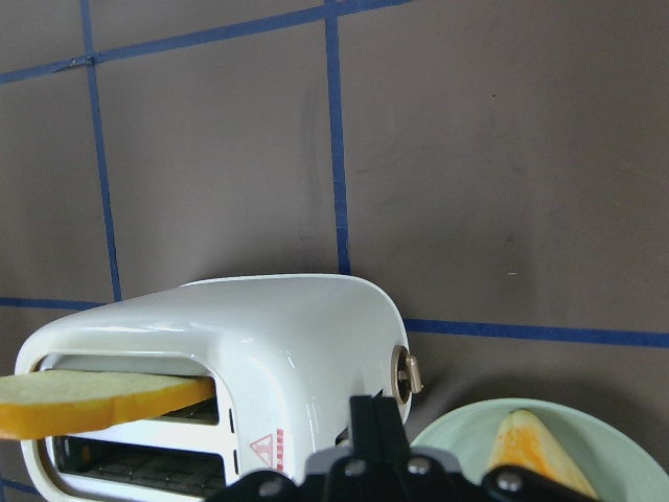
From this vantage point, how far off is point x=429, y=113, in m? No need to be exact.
0.34m
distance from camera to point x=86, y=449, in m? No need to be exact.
0.32m
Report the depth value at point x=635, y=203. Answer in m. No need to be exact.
0.30m
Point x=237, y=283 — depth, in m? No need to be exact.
0.37m
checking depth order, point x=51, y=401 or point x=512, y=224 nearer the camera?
Point x=51, y=401
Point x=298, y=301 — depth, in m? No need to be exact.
0.28m
